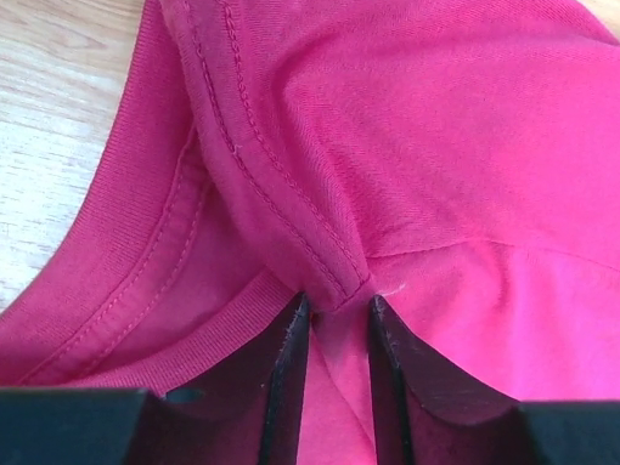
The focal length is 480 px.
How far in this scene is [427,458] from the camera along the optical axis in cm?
5.1

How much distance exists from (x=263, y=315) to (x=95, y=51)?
83 millimetres

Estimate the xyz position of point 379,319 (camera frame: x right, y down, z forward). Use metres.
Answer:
(0.018, 0.022, 0.120)

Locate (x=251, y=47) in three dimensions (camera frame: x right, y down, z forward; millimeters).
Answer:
(-15, -47, 122)

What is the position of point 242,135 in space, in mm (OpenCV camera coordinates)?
(-17, -25, 124)

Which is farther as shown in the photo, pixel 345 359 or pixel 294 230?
pixel 345 359

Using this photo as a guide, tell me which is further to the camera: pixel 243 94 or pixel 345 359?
pixel 345 359

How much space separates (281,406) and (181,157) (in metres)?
0.077

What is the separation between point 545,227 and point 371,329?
0.276 feet

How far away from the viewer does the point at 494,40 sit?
14.2cm

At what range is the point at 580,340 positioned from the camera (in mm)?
188

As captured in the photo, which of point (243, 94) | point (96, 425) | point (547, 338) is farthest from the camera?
point (547, 338)

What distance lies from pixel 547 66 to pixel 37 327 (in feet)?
0.561

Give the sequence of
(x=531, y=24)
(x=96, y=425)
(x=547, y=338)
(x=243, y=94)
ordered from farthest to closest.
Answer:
(x=547, y=338) → (x=531, y=24) → (x=243, y=94) → (x=96, y=425)

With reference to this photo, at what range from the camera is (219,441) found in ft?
0.147

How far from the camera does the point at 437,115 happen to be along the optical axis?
0.477 feet

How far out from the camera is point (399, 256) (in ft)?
0.493

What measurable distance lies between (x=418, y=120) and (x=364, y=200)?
0.030m

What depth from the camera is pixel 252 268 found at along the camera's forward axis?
14.4 centimetres

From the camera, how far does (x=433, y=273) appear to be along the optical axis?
155 mm

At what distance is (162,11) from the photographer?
0.119 m

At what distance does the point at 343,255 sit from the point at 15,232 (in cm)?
8.8

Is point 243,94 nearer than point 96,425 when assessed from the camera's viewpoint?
No
